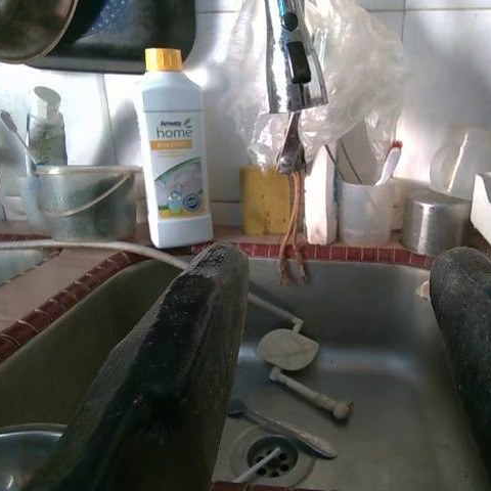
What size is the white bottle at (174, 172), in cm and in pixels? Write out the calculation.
Actual size ≈ 22.8 cm
Edge pixels: (164, 49), (180, 245)
Size in the image = √((180 - 164)² + (245 - 49)²) = 197 px
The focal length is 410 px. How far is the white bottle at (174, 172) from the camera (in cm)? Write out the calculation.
Distance = focal length × actual size / size in the image = 410 × 22.8 / 197 = 47.5 cm
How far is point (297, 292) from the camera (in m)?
0.53
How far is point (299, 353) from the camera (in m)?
0.52
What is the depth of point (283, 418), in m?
0.46
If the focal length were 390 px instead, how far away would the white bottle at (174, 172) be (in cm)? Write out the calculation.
Distance = focal length × actual size / size in the image = 390 × 22.8 / 197 = 45.1 cm
